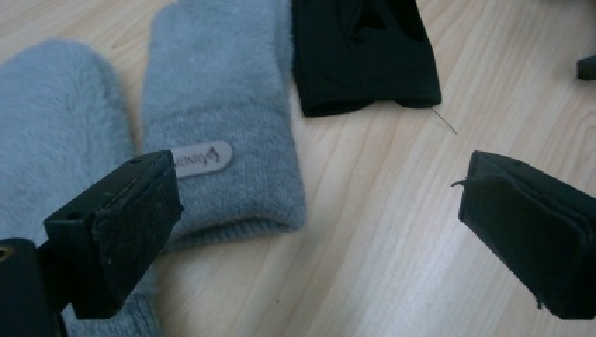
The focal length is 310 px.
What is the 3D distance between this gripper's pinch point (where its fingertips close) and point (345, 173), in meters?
0.071

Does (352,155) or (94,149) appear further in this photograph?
(352,155)

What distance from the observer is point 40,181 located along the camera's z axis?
13.4cm

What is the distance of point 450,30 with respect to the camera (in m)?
0.241

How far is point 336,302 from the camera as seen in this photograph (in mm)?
152

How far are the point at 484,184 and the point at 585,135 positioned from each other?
19.2 cm

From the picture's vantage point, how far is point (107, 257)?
6.0 cm

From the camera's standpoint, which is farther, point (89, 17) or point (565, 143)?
point (89, 17)

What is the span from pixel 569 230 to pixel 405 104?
0.156m

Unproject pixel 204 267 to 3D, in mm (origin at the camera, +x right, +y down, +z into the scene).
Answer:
(-47, 51, 155)

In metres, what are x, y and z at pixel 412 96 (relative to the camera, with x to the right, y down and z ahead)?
(0.074, -0.046, 0.193)

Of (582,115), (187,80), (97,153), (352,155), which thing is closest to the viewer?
(97,153)

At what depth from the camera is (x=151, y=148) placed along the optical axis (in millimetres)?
150

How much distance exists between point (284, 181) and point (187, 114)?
6.0cm

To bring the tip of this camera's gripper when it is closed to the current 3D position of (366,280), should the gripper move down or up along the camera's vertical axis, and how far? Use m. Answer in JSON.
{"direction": "down", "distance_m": 0.051}

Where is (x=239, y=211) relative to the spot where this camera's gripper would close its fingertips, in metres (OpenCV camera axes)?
(-0.036, 0.013, 0.026)

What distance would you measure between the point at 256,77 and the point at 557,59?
0.776 ft

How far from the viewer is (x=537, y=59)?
233 millimetres

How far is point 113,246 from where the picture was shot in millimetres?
62

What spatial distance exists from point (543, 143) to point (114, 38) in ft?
0.997

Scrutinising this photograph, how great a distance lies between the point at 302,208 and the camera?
149 millimetres

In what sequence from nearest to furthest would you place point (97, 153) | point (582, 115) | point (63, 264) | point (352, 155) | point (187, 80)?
point (63, 264), point (97, 153), point (187, 80), point (352, 155), point (582, 115)

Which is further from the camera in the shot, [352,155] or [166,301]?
[352,155]

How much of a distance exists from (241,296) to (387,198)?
0.315ft

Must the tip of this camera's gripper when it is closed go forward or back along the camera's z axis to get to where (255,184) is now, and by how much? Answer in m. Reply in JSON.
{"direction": "forward", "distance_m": 0.028}

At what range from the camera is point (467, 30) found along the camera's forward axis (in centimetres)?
24.2

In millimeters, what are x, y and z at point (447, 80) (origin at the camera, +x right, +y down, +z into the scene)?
(109, -63, 218)
